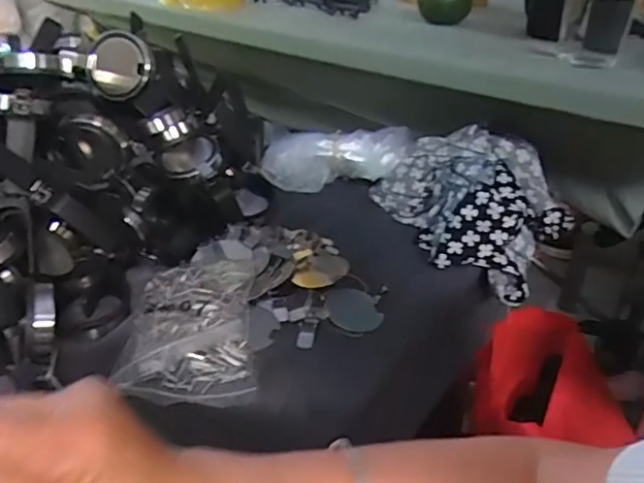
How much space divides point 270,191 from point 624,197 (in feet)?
1.38

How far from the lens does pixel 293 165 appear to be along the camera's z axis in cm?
76.5

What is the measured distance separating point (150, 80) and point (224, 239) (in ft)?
0.62

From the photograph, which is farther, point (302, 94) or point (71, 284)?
point (302, 94)

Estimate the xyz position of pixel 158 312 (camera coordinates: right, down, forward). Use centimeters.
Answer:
(-13.8, 6.0, 49.4)

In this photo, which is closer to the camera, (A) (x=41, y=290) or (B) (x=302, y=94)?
(A) (x=41, y=290)

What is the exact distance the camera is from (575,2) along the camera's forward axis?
2.117 ft

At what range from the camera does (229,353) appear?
48.7 cm

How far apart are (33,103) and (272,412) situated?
0.36 m

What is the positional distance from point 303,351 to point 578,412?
0.44m

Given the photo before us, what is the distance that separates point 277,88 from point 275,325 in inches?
19.94

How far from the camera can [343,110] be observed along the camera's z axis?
2.868 feet

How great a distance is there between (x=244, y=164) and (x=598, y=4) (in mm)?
425

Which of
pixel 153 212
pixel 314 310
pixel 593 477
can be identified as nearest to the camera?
pixel 593 477

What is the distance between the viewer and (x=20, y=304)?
1.493ft

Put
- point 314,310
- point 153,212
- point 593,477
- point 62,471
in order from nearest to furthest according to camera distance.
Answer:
point 62,471 → point 593,477 → point 314,310 → point 153,212

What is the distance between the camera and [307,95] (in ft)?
2.89

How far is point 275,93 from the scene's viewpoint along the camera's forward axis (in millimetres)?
943

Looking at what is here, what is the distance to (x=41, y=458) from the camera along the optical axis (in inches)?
9.29

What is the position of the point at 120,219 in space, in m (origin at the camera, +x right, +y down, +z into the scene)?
(-0.193, -0.021, 0.559)

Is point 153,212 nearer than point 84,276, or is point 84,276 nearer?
point 84,276

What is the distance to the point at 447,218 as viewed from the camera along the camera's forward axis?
0.62 m

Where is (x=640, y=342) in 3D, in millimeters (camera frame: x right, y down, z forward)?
(522, 166, 957)
